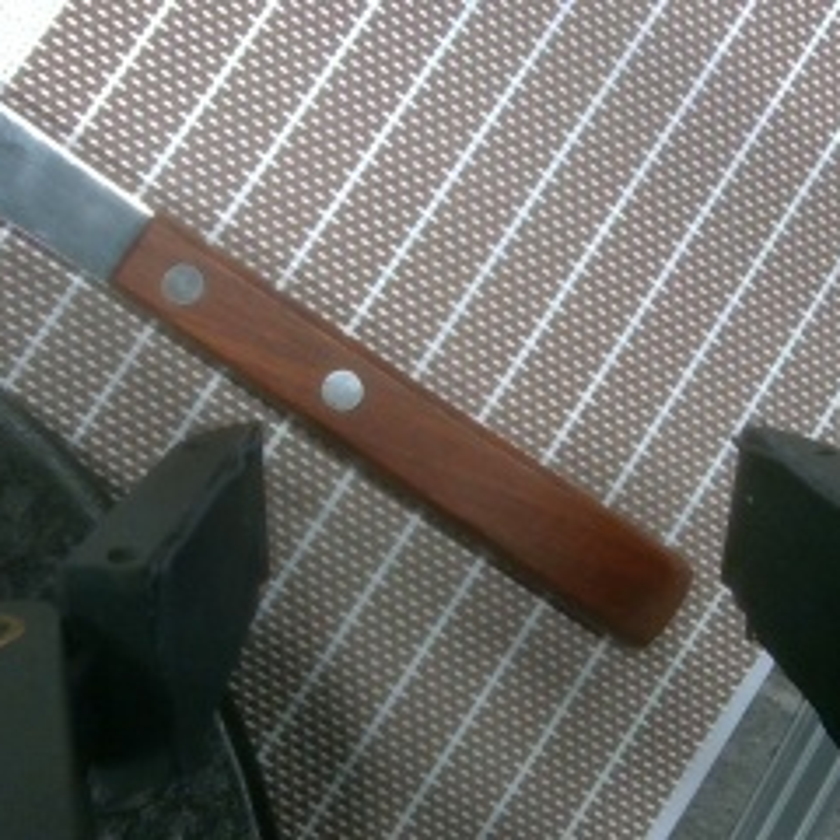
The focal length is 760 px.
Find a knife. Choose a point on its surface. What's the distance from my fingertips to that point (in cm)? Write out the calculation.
Where the fingertips would meet: at (489, 464), depth ≈ 11.2 cm
Knife: at (568, 547), depth ≈ 11.7 cm
Ahead = object depth − fingertip depth = 11.7 − 11.2 = 0.5 cm
Right of the fingertips ≈ 1.2 cm
Down from the fingertips ≈ 1.3 cm
Distance = √(ahead² + right² + down²) = √(0.5² + 1.2² + 1.3²) = 1.8 cm
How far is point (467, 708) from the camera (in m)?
0.126
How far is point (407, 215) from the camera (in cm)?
12.2
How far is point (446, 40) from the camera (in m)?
0.122
